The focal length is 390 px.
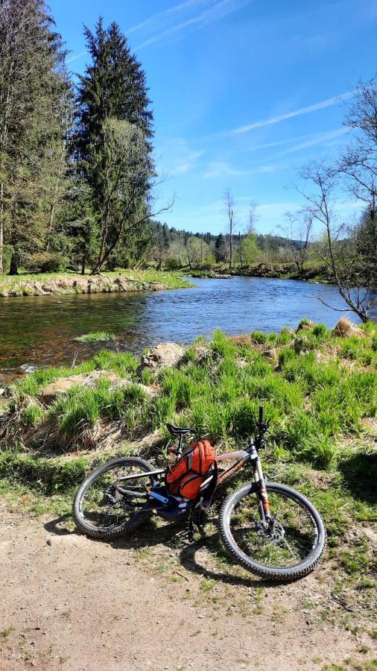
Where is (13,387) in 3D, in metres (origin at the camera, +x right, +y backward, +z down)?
(-2.73, -6.15, 0.81)

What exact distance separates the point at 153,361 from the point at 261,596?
14.3ft

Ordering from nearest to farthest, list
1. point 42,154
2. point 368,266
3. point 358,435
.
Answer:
point 358,435, point 368,266, point 42,154

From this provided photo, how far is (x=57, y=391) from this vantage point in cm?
561

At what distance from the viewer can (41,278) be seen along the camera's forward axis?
1013 inches

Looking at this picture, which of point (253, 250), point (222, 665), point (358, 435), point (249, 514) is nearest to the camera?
point (222, 665)

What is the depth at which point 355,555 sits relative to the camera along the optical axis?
2969mm

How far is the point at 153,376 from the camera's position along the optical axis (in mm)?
6191

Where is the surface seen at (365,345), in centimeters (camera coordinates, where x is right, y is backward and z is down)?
(321, -714, 18)

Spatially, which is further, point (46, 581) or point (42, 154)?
point (42, 154)

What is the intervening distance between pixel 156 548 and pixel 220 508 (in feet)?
2.12

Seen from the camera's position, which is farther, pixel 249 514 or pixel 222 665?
pixel 249 514

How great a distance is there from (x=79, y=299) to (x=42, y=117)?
40.4 ft

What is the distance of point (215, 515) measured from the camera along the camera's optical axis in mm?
3715

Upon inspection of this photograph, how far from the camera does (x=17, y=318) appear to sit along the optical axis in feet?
51.2

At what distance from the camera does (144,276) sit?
3500cm

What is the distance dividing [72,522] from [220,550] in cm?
153

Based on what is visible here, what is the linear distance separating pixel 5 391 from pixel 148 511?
396cm

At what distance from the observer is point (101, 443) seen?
4.88 meters

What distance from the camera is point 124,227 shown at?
127 ft

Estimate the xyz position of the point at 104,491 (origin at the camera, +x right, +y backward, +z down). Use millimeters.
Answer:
(-857, -4023, 1595)

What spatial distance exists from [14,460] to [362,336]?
6384 millimetres

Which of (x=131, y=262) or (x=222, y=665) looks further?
(x=131, y=262)
